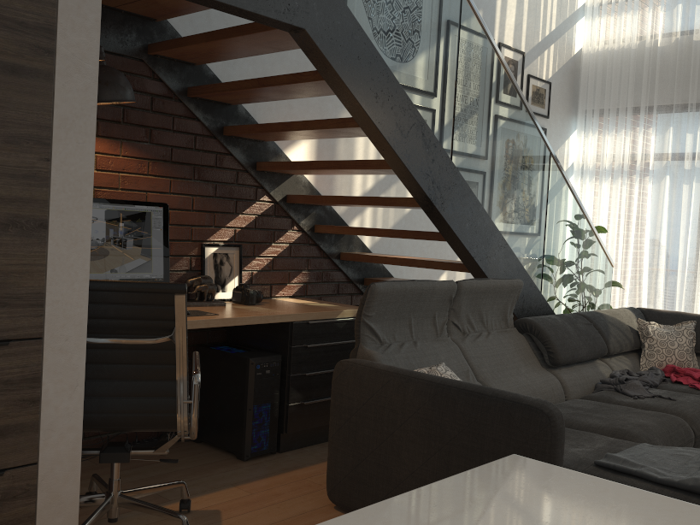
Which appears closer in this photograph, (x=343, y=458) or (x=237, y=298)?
(x=343, y=458)

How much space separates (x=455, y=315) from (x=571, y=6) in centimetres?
455

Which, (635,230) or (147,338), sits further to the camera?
(635,230)

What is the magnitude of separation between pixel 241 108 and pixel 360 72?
1.23 metres

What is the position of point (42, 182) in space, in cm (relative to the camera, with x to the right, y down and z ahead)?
(-87, -23, 217)

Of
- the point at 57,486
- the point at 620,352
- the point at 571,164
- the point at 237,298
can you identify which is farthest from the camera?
the point at 571,164

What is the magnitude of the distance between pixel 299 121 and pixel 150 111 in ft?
2.59

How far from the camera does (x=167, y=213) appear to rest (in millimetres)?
3887

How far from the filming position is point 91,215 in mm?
2282

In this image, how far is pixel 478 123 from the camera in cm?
409

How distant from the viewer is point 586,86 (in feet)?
23.5

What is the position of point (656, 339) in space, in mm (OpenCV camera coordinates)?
(1968, 491, 4821)

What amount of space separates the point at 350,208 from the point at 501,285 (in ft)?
4.70

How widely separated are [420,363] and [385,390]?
16.6 inches

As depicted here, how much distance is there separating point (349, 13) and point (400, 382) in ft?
5.17

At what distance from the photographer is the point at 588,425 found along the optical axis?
11.0 ft

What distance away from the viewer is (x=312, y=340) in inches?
161

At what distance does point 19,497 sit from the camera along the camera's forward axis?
2.19m

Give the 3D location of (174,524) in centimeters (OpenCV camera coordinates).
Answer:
(-69, 104, 304)

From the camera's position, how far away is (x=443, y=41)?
3810 millimetres

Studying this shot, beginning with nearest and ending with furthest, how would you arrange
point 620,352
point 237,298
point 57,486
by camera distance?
point 57,486 < point 237,298 < point 620,352

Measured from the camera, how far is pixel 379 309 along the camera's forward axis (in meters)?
3.34

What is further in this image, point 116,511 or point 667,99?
point 667,99
